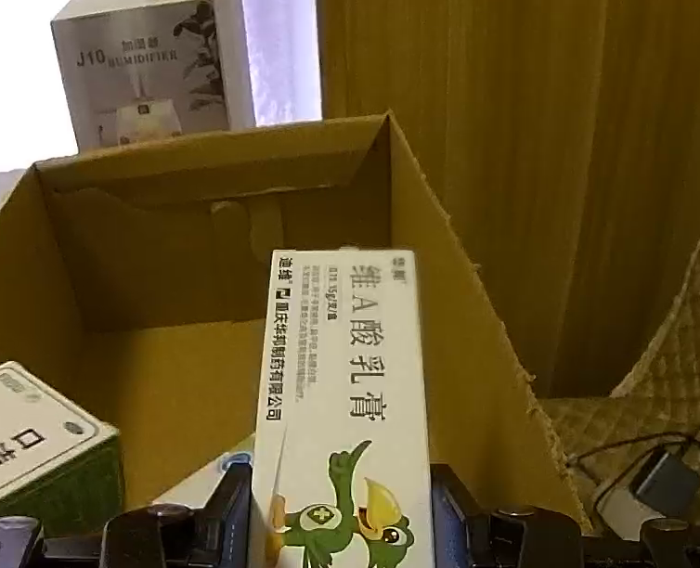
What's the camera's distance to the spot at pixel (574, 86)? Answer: 70.7 cm
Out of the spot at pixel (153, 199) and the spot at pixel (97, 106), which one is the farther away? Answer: the spot at pixel (97, 106)
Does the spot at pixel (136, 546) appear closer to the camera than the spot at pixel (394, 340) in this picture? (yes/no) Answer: yes
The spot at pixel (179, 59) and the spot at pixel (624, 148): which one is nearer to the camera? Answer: the spot at pixel (179, 59)
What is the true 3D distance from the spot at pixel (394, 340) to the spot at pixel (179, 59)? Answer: 41.1 cm
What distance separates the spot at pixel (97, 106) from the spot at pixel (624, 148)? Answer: 57.1 cm
